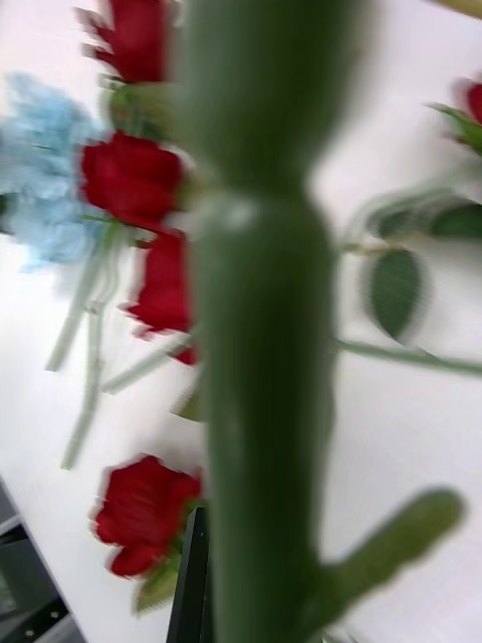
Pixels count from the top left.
Can you tell how far the surface at column 165, row 120 is from the camera? Report lengths in cm.
about 30.3 cm

Can you tell how far the surface at column 61, row 304 is from the camera? Report lengths in cm.
about 40.5 cm

Can you tell how far the surface at column 388, row 108 is from the camera? Report lengths in cm.
about 25.6 cm

